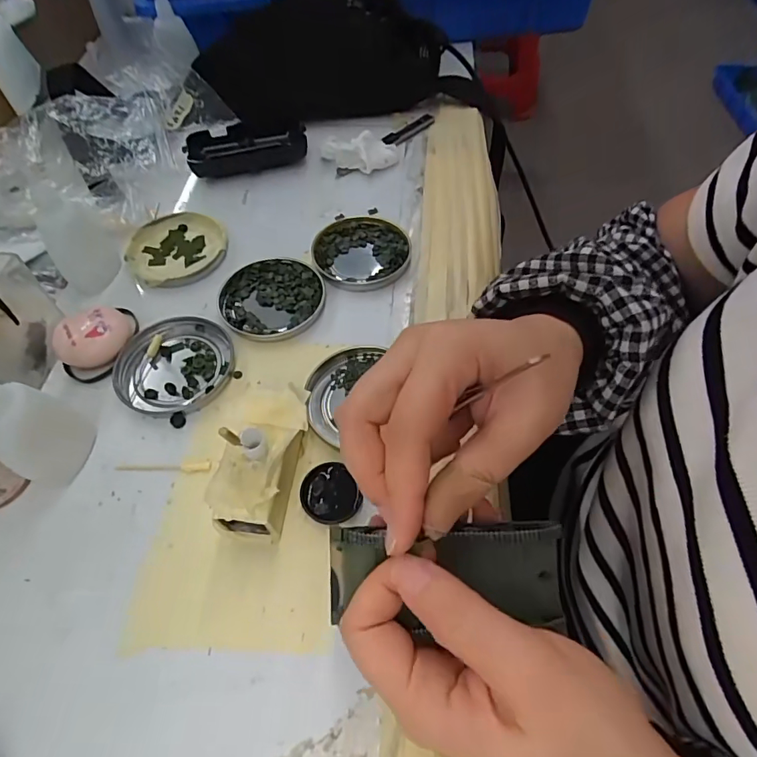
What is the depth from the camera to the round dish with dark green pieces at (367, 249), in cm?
39.4
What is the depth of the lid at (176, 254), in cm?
39.9
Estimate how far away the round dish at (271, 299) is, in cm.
36.6
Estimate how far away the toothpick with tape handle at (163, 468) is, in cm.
29.5
